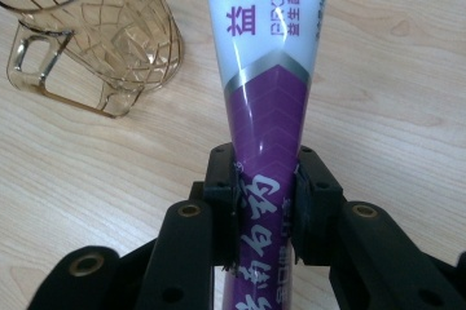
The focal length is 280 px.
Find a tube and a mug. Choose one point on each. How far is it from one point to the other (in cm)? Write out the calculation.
Tube: pixel (266, 29), depth ~ 7.4 cm
Mug: pixel (117, 35), depth ~ 15.4 cm
Difference across the image ~ 7.9 cm
Depth difference = 15.4 - 7.4 = 8.0 cm
Straight-line distance = sqrt(difference across the image**2 + depth difference**2) = sqrt(7.9**2 + 8.0**2) = 11.2 cm
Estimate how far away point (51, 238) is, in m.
0.207
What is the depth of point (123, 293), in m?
0.060
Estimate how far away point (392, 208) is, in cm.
18.0
